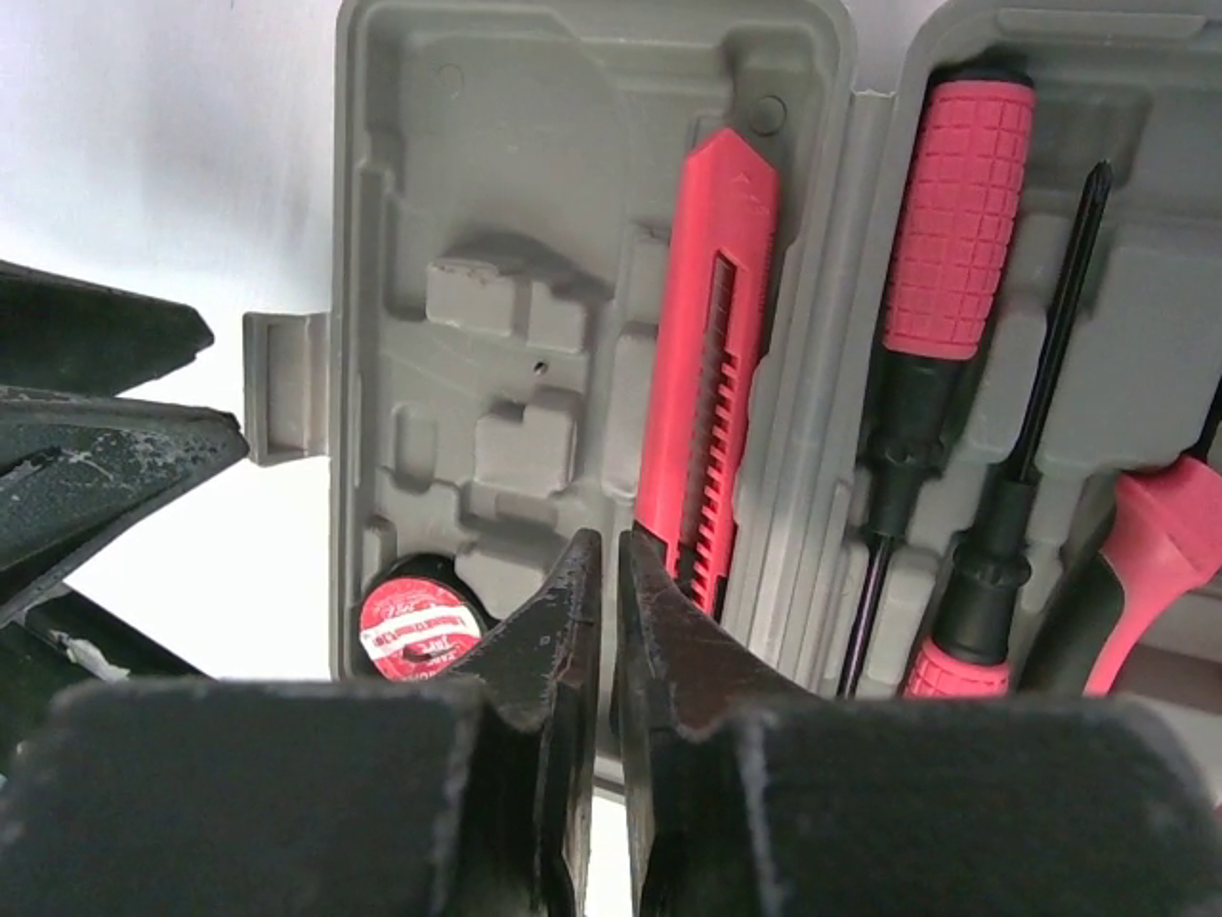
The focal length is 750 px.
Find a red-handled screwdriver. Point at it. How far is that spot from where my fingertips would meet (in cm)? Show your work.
Where the fingertips would meet: pixel (607, 542), depth ≈ 14.9 cm
Red-handled screwdriver: pixel (974, 138), depth ≈ 14.0 cm
Forward = object depth - fingertip depth = 14.0 - 14.9 = -0.9 cm
Right of the fingertips ≈ 7.0 cm
Down from the fingertips ≈ -7.7 cm
Distance = √(forward² + right² + down²) = √((-0.9)² + 7.0² + (-7.7)²) = 10.4 cm
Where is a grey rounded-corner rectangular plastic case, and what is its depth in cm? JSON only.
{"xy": [516, 138], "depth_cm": 18.9}
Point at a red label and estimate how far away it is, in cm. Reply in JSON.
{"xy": [417, 629], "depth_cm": 22.1}
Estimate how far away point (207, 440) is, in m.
0.16
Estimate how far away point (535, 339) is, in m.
0.19
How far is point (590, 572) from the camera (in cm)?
12.1
